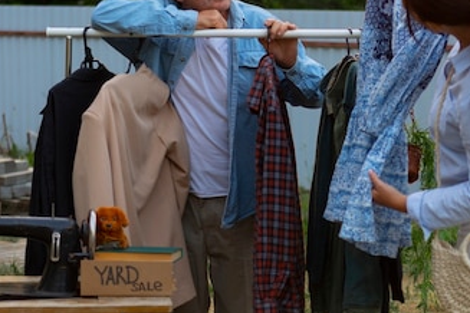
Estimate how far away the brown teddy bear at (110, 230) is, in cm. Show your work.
Endpoints: (111, 206), (111, 248)
True span ≈ 12.5 cm
Apparent span = 248 - 206 = 42 px
Focal length ≈ 1430 px
Distance from the camera = focal length × true span / apparent span = 1430 × 12.5 / 42 = 425.6 cm
